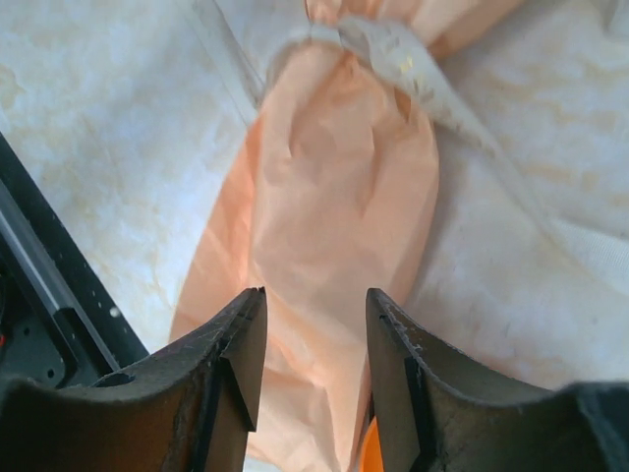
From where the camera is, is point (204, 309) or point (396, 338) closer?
point (396, 338)

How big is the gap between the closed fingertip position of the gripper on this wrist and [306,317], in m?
0.05

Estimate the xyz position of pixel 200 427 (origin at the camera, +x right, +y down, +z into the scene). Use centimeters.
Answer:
(-1.9, 3.2, 7.1)

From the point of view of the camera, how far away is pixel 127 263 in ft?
1.00

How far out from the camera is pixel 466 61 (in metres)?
0.24

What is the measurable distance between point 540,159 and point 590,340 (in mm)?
93

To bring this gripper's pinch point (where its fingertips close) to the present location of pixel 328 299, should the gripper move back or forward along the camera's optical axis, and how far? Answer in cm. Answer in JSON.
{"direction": "forward", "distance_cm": 4.8}

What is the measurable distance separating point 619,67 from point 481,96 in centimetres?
6.6

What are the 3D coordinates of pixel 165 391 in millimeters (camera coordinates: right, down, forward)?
(-22, 23, 62)

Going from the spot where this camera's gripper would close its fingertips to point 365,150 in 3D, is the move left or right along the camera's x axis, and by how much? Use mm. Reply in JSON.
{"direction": "right", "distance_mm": 24}

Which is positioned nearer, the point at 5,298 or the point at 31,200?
the point at 5,298

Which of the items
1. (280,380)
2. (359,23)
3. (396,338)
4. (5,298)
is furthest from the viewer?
(5,298)

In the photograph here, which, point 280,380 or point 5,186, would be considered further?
point 5,186

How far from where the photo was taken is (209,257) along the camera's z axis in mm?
234

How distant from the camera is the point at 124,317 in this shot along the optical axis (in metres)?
0.31

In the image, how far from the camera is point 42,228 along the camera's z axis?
0.35 meters

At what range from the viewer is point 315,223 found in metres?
0.20

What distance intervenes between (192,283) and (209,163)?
0.10m

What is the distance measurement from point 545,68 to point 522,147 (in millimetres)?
44

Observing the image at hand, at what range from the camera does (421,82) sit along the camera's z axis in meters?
0.18

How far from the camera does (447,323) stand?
0.22 m

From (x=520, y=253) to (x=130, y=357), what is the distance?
0.26m

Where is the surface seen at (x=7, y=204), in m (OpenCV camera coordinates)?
(-0.264, -0.027, 0.368)

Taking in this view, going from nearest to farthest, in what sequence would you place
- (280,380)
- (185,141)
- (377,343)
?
(377,343) → (280,380) → (185,141)

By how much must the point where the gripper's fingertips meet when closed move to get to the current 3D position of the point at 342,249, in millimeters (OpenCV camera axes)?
(13, -15, 49)

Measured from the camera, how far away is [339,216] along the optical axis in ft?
0.65

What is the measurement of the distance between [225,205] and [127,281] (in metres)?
0.12
